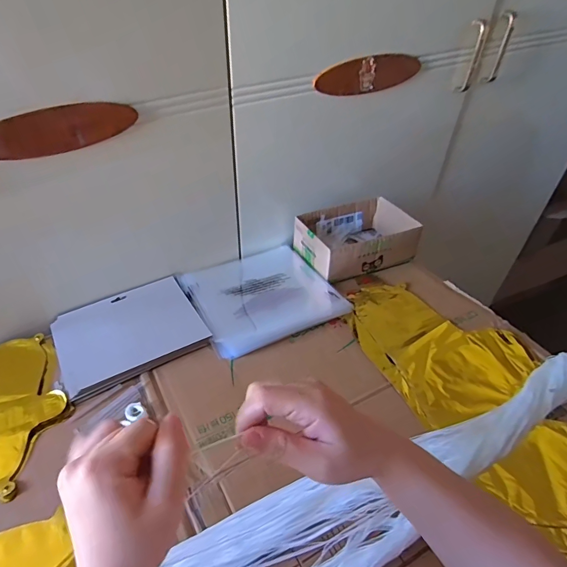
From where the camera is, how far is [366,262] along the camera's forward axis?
67.7cm

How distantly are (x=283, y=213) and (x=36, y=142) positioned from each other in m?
0.445

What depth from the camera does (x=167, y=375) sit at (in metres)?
0.507

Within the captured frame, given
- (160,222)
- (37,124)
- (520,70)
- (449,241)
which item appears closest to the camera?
(37,124)

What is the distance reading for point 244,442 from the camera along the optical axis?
9.16 inches

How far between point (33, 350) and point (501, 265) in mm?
1284

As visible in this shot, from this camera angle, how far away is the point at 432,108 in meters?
0.775

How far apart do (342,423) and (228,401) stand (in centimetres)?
27.3

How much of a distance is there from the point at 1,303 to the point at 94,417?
26.0 centimetres

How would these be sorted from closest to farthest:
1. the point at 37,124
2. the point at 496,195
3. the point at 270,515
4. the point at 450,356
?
the point at 270,515
the point at 37,124
the point at 450,356
the point at 496,195

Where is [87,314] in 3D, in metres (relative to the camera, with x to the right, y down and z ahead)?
(-0.316, 0.052, 0.583)

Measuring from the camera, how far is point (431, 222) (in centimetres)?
125.2

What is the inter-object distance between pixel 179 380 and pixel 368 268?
377mm

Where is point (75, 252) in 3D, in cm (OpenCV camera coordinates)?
(-36.1, -5.1, 63.4)

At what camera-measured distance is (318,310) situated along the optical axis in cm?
60.8

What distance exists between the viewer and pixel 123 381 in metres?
0.495

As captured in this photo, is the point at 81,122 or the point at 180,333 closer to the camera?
the point at 81,122

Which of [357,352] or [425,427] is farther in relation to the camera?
[357,352]

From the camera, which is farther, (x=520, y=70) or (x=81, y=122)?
(x=520, y=70)

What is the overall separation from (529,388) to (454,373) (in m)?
0.082

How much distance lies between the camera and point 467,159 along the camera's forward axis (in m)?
1.109

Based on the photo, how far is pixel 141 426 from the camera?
21.4 cm

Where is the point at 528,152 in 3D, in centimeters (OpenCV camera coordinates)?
(61.4, -32.3, 107.0)
